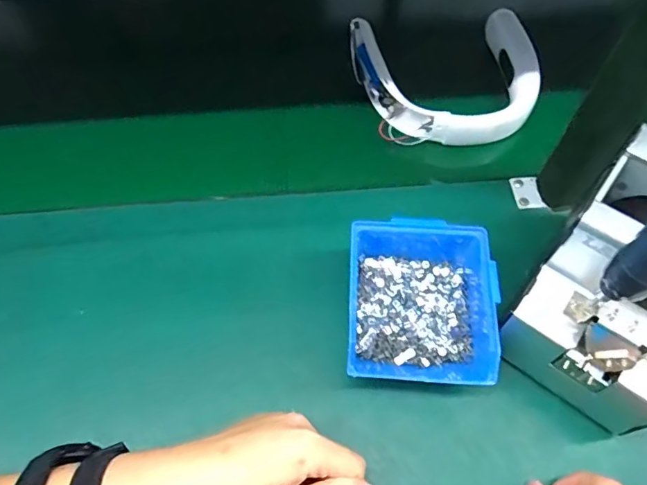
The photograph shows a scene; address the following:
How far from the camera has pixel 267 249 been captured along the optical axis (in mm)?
497

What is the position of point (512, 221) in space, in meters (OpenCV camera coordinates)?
(0.204, -0.023, 0.521)

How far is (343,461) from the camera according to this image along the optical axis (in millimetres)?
339

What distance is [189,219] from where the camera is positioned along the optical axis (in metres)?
0.517

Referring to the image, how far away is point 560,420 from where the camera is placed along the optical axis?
0.413 meters

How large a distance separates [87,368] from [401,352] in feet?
0.957

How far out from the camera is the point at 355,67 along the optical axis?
66.1 cm

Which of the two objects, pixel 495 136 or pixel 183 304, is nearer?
pixel 183 304

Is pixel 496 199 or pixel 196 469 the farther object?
pixel 496 199

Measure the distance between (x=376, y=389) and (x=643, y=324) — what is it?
8.31 inches

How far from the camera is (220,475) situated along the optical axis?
309 mm

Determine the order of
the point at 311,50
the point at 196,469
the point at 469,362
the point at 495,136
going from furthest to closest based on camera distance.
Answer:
the point at 311,50, the point at 495,136, the point at 469,362, the point at 196,469

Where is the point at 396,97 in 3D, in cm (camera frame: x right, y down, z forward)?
(8.8, -17.6, 58.4)

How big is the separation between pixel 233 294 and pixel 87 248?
0.164 metres

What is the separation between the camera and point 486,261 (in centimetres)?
43.0

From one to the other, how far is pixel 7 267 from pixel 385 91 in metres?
0.458

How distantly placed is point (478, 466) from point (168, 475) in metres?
0.237

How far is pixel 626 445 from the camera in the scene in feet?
1.322

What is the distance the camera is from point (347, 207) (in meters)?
0.499

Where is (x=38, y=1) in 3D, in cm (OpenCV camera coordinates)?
(-46.4, -39.4, 78.8)

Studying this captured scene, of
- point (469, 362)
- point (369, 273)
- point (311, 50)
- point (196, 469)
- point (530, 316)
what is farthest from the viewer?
point (311, 50)

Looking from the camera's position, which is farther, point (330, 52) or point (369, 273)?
point (330, 52)

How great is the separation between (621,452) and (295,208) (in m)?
0.364
